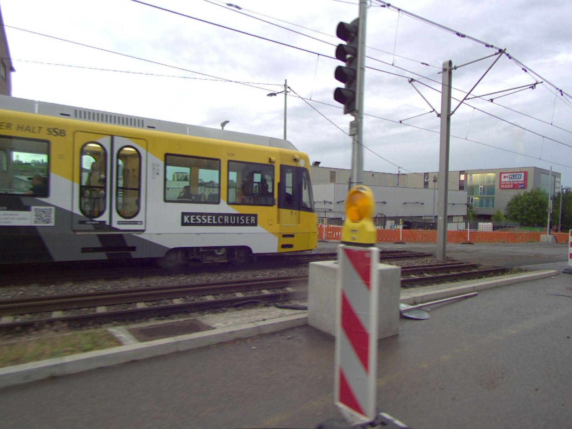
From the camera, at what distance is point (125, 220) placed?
26.6 ft

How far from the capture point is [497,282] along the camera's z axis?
8.28m

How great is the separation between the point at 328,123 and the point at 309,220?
6574 mm

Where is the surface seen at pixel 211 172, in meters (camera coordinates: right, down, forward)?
(-1.97, -1.08, 9.28)

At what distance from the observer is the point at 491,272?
1013 cm

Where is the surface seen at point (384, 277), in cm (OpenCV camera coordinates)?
(123, 76, 446)

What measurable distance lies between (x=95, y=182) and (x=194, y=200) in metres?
2.50

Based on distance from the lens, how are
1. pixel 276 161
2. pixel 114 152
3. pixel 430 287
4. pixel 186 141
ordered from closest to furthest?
pixel 430 287
pixel 114 152
pixel 186 141
pixel 276 161

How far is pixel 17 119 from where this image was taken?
22.7 ft

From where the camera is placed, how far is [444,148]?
46.6 feet

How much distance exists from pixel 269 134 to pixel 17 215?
654 cm

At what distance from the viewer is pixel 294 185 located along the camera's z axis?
10.8m

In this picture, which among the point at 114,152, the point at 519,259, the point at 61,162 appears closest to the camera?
the point at 61,162

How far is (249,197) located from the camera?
37.9 ft

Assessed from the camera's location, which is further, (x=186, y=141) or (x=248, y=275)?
(x=186, y=141)

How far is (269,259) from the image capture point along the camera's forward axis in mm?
10884

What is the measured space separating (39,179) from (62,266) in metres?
1.98

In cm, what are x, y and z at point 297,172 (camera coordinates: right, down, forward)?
(33, -125, 1076)

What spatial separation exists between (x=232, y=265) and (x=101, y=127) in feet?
15.6

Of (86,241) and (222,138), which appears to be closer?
(86,241)

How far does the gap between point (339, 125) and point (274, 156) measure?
18.8 feet

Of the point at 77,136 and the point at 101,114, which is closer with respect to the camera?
the point at 77,136

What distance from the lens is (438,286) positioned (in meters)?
6.95
